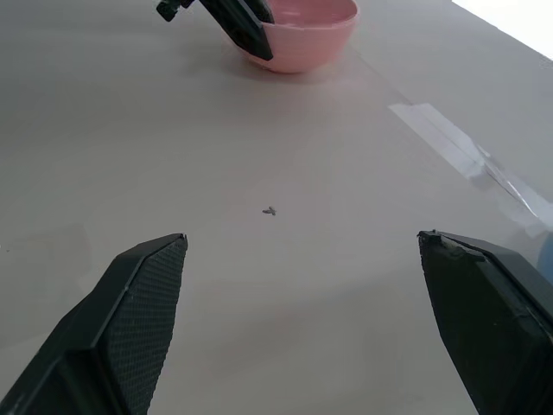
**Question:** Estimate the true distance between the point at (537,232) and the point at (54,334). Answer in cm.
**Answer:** 32.7 centimeters

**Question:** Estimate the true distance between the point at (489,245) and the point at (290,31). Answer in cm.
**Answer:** 26.4 centimeters

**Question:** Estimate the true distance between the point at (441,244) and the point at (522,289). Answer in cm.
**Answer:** 2.6 centimeters

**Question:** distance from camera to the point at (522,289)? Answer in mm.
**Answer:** 64 millimeters

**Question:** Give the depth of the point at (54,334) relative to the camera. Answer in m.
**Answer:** 0.060 meters

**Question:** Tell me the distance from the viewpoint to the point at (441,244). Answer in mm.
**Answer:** 90 millimeters

